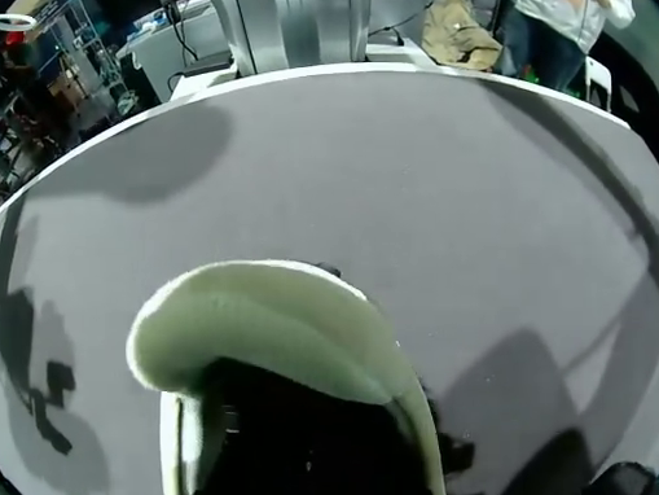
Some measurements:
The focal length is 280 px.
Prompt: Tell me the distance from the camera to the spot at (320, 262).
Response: 16.2 cm.

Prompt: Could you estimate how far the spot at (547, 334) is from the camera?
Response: 13.4 cm.

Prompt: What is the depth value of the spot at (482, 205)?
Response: 17.7 cm.

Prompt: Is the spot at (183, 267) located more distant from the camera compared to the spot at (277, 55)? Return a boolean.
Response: False

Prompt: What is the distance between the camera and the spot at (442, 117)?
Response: 22.2 cm.

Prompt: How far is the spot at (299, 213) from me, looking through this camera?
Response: 17.8 cm.

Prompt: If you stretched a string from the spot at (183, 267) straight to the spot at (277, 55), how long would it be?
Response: 52.7 cm.

